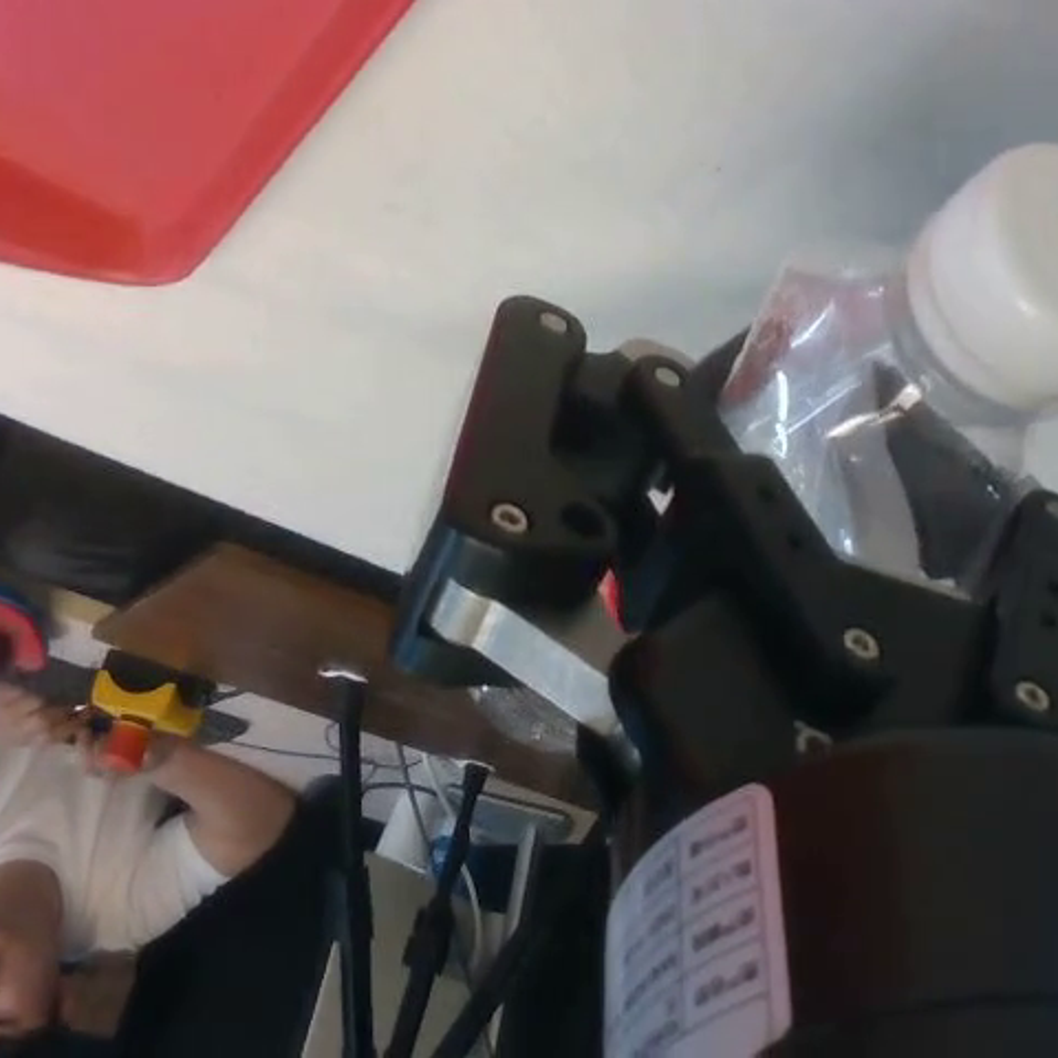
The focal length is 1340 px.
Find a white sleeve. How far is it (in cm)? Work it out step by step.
Pixel: (173, 876)
Endpoints: (98, 933), (197, 849)
Size in pixels = sqrt((197 - 98)**2 + (933 - 849)**2) = 130 px
Actual size ~ 17.9 cm
Depth = focal length * actual size / size in pixels = 1340 * 17.9 / 130 = 184.5 cm
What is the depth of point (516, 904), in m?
1.67
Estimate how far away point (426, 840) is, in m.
1.53
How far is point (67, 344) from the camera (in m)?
0.53
